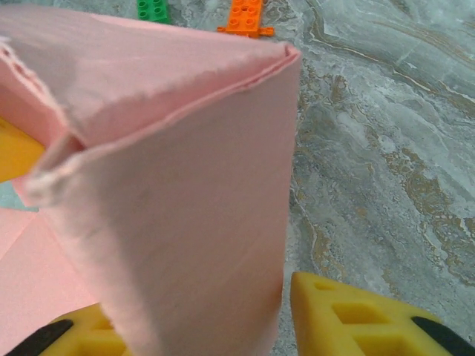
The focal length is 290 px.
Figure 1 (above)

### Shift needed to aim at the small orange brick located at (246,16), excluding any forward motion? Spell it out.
right one centimetre, then up ten centimetres

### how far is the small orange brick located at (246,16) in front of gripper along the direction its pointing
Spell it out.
twenty-seven centimetres

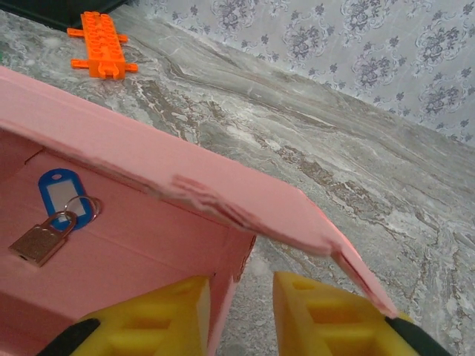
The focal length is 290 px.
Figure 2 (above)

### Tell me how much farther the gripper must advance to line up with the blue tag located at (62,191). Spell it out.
nine centimetres

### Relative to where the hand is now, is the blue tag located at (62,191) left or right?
left

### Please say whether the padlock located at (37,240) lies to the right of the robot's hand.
no

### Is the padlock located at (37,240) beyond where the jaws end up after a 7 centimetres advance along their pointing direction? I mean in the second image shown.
no

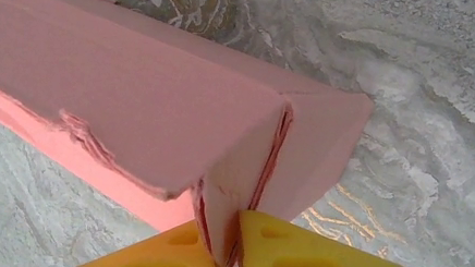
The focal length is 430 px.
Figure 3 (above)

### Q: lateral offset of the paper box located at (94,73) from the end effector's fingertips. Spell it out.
left three centimetres

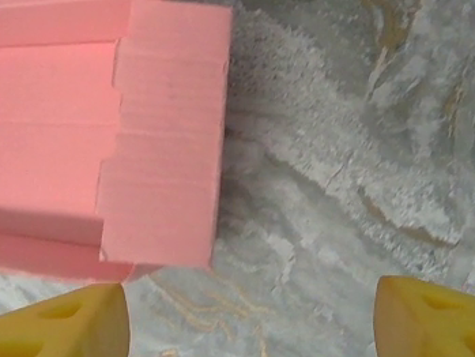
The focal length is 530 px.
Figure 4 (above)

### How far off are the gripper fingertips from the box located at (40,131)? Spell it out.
twenty-one centimetres

